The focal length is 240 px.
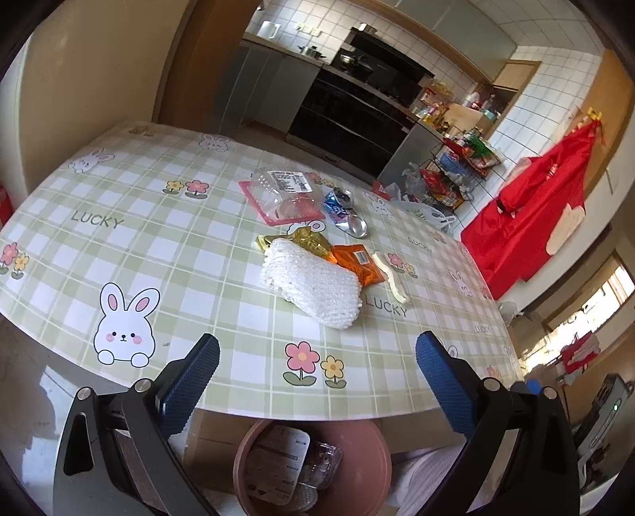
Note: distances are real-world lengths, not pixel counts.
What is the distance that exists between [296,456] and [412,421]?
2.103ft

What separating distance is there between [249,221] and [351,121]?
1.886 meters

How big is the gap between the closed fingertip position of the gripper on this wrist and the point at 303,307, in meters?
0.143

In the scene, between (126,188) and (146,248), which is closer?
(146,248)

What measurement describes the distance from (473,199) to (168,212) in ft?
5.868

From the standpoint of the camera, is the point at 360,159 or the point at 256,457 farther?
the point at 360,159

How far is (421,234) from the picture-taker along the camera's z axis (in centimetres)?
68.0

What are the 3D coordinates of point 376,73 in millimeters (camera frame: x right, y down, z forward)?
(588, -1827, 1767)

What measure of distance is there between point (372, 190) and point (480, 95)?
160.0 cm

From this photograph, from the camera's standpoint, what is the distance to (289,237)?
371mm

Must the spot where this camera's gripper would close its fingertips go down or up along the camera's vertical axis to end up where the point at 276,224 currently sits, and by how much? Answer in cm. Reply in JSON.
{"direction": "up", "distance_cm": 9.9}

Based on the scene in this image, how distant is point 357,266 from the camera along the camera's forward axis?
0.385 m

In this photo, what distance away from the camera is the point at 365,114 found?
1754 mm

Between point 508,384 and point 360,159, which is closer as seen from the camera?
point 508,384

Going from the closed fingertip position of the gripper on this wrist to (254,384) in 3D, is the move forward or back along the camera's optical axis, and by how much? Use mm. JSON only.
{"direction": "forward", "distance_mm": 90}

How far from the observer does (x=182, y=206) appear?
12.86 inches

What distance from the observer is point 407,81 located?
5.849 feet

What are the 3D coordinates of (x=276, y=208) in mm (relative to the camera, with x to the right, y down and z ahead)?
(-64, -91, 392)

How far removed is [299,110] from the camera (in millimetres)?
1792

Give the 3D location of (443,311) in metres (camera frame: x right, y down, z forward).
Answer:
(0.275, 0.102, 0.468)

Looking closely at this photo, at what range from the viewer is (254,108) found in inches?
64.59

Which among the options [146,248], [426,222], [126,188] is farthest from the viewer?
[426,222]

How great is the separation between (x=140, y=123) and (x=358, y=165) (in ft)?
6.401

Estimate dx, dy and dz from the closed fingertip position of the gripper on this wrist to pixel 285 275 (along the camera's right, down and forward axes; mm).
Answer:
(-32, -22, 129)

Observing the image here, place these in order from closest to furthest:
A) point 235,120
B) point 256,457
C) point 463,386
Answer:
point 463,386
point 256,457
point 235,120

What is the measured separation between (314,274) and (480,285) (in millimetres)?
693

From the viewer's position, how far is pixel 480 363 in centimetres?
41.5
